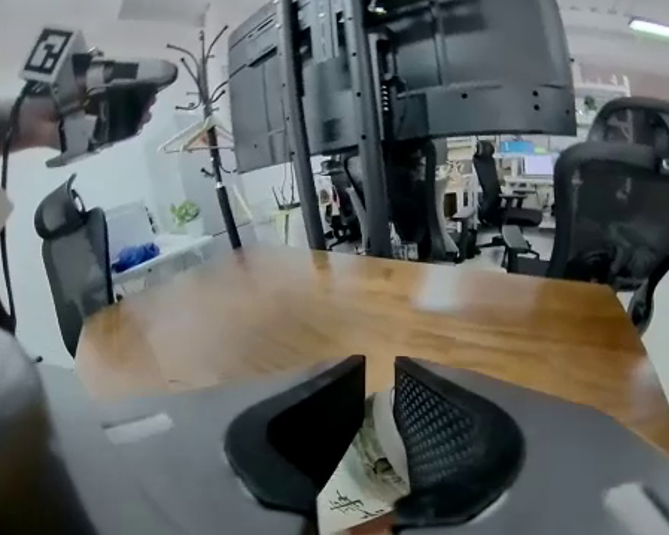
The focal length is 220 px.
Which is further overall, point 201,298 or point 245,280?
point 245,280

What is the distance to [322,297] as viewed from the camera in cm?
36.7

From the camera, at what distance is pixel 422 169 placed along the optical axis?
0.831 metres

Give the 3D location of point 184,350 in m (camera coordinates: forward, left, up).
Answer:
(0.295, 0.217, -0.118)

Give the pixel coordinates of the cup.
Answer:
(356,483)

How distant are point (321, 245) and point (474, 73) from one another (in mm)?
553

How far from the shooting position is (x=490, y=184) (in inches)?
64.52

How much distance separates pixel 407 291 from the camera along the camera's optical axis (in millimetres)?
328

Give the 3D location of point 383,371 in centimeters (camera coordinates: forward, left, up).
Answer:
(20.7, -4.5, -10.3)

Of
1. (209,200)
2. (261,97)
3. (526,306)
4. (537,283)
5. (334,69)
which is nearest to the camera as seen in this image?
(526,306)

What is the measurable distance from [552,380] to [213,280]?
631mm

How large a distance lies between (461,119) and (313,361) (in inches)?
19.77

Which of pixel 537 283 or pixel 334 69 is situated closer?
pixel 537 283

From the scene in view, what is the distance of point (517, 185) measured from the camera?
1793 millimetres

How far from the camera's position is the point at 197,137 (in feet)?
2.623

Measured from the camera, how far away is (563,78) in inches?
8.07

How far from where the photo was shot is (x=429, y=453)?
2.83 inches

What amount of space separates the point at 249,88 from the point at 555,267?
1164 millimetres
